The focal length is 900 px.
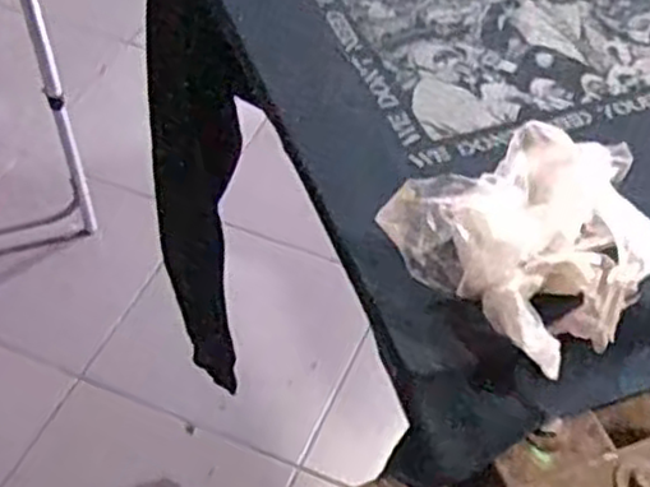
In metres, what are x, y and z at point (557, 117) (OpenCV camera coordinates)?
(0.142, -0.077, 0.548)

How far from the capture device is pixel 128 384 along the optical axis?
1.42 metres

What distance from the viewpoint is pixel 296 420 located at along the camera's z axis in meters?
1.44

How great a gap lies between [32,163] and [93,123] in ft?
0.69

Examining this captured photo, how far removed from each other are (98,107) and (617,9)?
1388 mm

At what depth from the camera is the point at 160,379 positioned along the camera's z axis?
1.42 metres

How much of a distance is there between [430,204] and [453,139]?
11.2 centimetres

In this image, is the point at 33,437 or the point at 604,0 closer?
the point at 604,0

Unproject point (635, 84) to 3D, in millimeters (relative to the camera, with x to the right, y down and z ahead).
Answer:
(196, -100, 566)

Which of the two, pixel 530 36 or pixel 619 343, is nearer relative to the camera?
pixel 619 343

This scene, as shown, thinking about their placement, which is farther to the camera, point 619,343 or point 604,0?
point 604,0

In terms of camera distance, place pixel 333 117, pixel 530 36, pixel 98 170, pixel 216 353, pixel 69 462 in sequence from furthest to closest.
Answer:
pixel 98 170, pixel 69 462, pixel 216 353, pixel 530 36, pixel 333 117

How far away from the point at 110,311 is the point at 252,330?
246mm

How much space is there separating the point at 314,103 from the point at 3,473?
40.73 inches

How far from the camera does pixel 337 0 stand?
614mm

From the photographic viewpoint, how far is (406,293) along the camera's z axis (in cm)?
44.9

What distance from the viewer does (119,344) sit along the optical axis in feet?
4.77

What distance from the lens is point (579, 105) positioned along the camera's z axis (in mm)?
556

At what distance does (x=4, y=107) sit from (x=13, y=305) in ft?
1.47

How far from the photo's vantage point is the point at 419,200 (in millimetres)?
435

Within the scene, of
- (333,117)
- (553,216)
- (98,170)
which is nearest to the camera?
(553,216)

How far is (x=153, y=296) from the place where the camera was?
1.48 metres

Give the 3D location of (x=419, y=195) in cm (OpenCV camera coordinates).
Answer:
(4.6, -2.3, 43.5)
